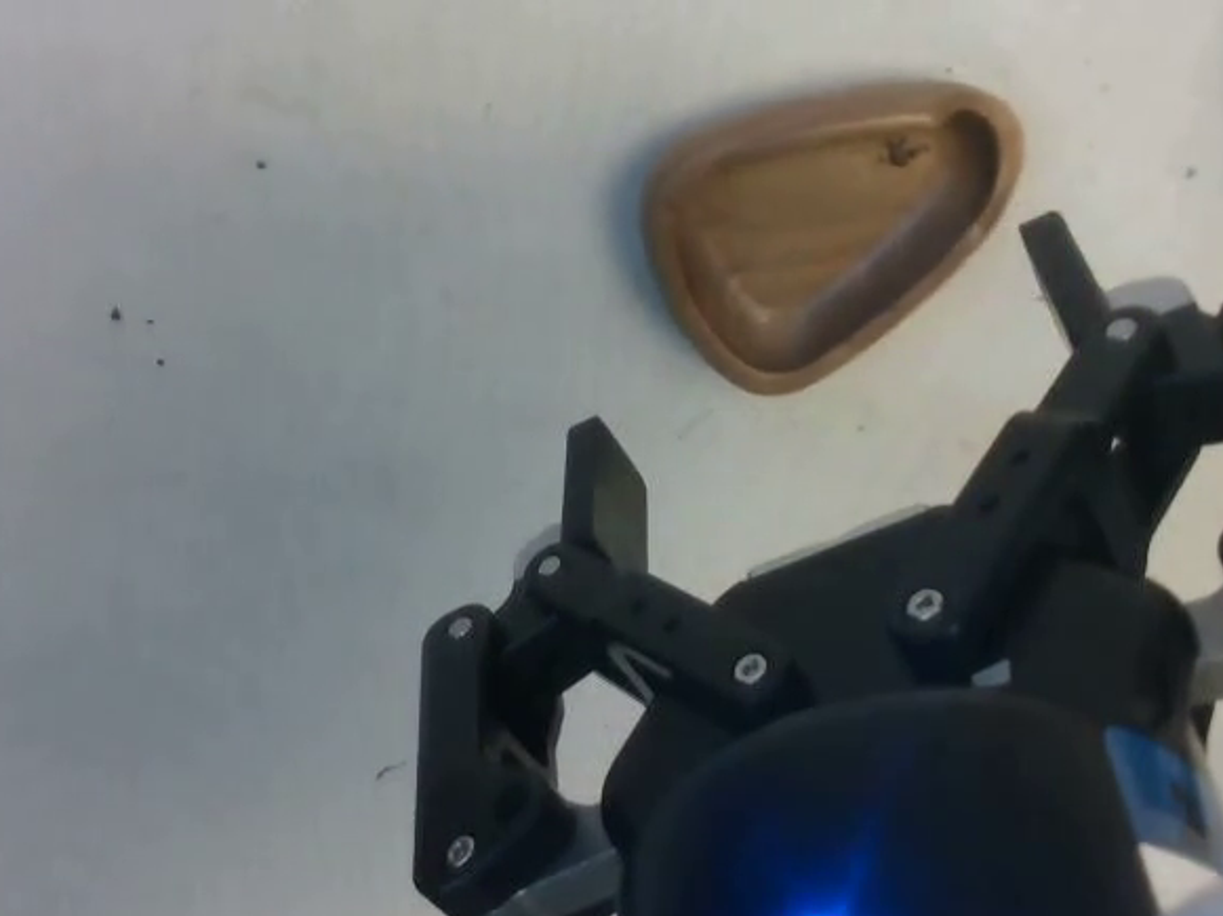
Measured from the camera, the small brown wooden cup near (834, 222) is 33.9 cm away.
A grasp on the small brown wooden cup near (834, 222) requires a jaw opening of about 9.4 cm.
